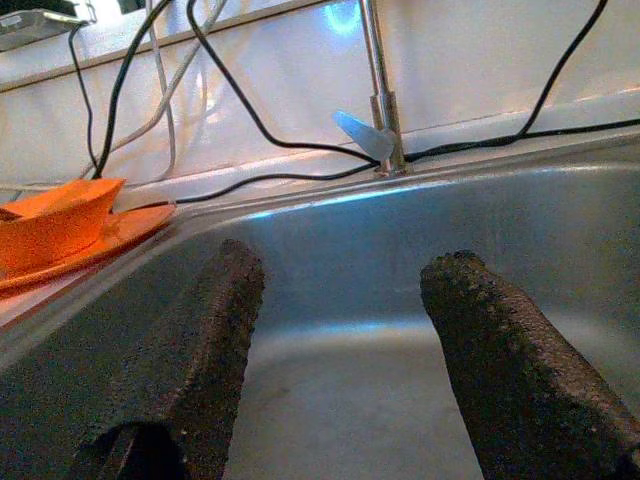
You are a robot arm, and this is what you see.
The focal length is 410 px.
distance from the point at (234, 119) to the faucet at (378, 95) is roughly 18.9 centimeters
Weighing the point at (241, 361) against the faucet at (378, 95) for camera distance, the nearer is the point at (241, 361).
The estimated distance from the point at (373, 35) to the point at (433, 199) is 17.0 centimeters.
